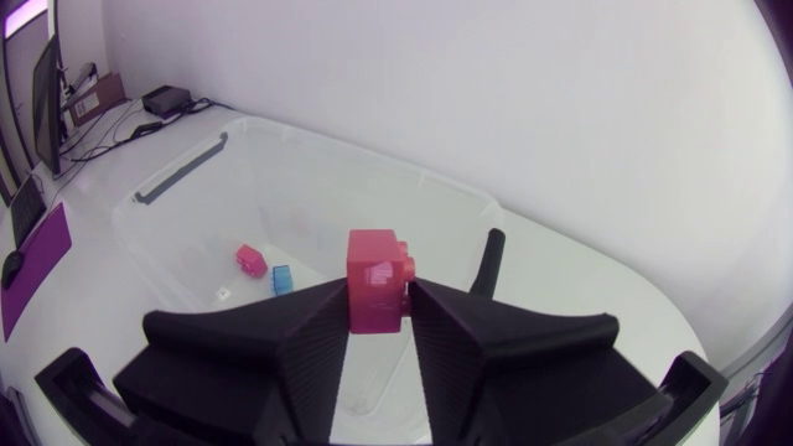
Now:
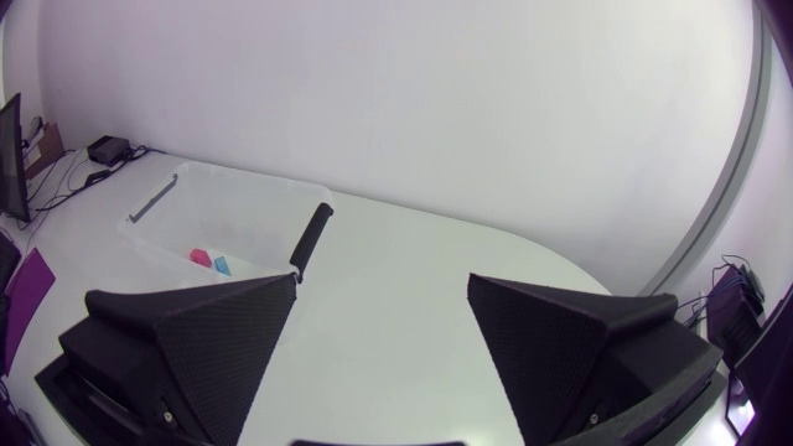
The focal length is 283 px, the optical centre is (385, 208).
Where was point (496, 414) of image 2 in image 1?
out of view
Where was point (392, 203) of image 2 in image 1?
[519, 213]
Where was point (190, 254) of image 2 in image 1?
[236, 253]
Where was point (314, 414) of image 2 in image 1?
out of view
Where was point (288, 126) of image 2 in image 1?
[398, 90]
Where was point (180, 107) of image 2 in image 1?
[254, 55]
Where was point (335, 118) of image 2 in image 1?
[467, 87]
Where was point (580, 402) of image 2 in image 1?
on the gripper
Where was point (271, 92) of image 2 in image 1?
[380, 41]
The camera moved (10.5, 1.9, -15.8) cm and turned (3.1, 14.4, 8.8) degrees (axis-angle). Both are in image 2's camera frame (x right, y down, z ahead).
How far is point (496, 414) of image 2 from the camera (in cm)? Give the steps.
Same point in image 1: out of view, so can't triangulate
Estimated depth ≈ 30.6 cm
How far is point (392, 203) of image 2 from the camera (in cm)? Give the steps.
Same point in image 1: (519, 213)
Lens distortion: too large to triangulate
Estimated depth ≈ 69.0 cm
